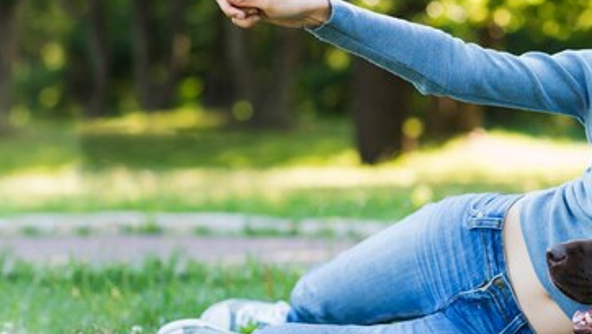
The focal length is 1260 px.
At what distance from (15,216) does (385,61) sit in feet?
23.5

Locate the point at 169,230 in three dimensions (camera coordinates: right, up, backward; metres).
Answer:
(-0.98, -0.49, -9.74)

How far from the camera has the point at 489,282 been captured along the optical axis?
4198 millimetres

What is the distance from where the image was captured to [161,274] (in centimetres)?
715

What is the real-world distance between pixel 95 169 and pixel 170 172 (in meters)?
1.76

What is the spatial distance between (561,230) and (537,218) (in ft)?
0.50

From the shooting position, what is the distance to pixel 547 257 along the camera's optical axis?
375 cm

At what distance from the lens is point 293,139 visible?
2505 cm

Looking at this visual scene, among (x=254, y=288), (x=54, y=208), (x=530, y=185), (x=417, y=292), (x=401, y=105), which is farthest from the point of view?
(x=401, y=105)

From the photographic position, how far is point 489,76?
4052 millimetres

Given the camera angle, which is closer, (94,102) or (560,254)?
(560,254)

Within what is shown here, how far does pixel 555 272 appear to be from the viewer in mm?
3686

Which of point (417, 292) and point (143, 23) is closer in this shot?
point (417, 292)

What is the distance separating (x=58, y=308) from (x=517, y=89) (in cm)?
294

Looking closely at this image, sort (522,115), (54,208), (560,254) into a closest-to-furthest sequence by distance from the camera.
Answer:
(560,254) < (54,208) < (522,115)

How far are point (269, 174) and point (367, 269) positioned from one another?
1417 centimetres

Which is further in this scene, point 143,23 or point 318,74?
point 318,74

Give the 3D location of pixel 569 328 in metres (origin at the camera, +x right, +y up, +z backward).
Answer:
(0.88, -0.52, -4.04)

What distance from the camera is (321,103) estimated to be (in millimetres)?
36677

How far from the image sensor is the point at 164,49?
37659 millimetres

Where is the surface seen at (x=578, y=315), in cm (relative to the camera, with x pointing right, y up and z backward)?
(85, -45, -381)

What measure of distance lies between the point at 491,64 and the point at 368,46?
1.32ft

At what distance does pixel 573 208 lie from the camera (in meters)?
4.06
